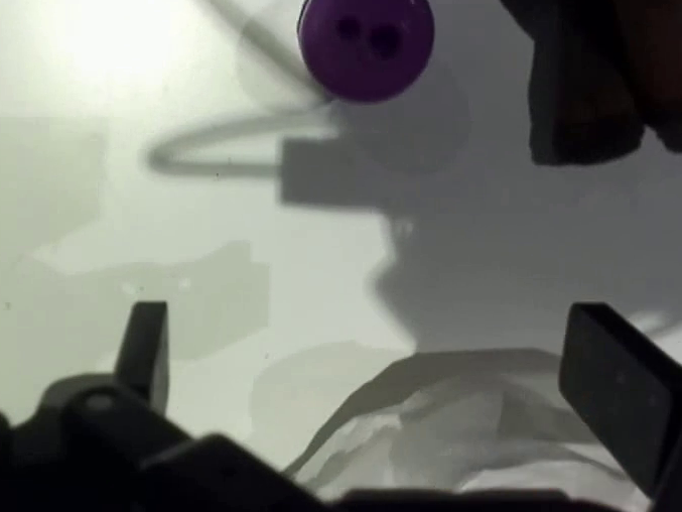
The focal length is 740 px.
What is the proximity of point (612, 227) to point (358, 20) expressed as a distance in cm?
16.3

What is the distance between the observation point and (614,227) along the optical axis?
347 mm

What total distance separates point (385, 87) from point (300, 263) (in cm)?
10.7

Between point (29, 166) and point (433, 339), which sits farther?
point (433, 339)

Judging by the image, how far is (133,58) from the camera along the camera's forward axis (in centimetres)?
30.2

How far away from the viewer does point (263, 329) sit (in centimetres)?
35.1

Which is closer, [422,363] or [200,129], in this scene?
[200,129]

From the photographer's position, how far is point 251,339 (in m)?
0.35

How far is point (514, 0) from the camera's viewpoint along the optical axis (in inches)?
12.14

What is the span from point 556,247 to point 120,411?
0.27 m

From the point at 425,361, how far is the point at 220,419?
104 millimetres

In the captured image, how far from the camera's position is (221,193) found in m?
0.33

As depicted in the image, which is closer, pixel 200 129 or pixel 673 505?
pixel 673 505

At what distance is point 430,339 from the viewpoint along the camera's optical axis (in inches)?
14.15

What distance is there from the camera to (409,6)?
249mm

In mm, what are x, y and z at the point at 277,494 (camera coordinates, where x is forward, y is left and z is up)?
(89, 8, -28)

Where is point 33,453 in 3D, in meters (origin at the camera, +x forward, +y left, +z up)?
(0.106, 0.046, -0.030)
